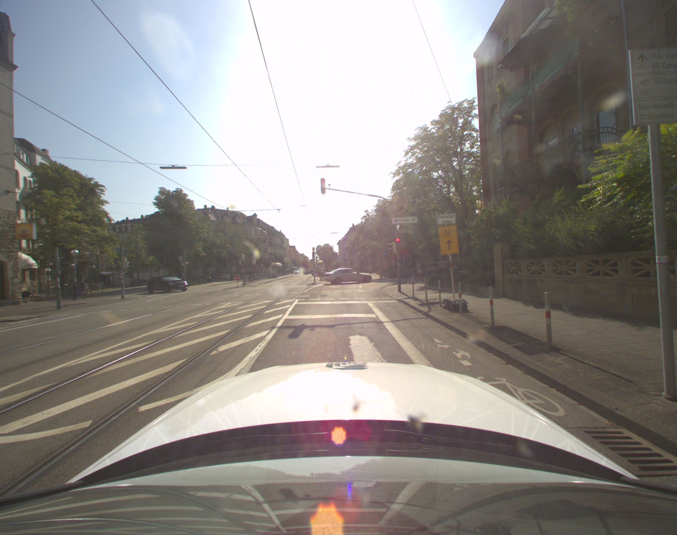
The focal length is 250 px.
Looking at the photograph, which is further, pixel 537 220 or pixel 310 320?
pixel 537 220

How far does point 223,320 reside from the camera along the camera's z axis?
8.00m

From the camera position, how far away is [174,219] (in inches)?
1296

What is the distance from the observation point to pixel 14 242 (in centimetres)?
1606

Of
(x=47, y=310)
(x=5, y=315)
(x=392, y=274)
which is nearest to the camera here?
(x=5, y=315)

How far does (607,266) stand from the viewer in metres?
6.44

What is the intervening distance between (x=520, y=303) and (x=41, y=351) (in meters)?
12.1

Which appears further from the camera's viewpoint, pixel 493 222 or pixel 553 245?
pixel 493 222

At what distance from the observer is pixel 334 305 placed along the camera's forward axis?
1041 cm

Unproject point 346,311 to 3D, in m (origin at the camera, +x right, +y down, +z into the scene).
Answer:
(0.11, 1.57, 8.92)

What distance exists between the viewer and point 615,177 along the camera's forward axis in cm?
599

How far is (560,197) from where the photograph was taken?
9.70 meters

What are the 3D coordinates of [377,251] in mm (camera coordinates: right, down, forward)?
(4577, -1918, 34436)

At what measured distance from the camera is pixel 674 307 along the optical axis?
4818 millimetres

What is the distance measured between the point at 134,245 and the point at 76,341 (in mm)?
53836

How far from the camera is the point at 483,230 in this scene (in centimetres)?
1071

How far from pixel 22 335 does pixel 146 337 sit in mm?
5136

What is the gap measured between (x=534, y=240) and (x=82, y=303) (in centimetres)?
2602

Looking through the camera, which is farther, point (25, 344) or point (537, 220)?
point (537, 220)

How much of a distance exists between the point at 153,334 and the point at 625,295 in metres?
11.2

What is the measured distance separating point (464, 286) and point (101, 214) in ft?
133

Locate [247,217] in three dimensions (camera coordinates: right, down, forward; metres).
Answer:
(-29.79, -14.78, 79.09)

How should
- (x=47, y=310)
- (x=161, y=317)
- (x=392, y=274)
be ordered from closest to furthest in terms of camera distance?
(x=161, y=317) < (x=47, y=310) < (x=392, y=274)
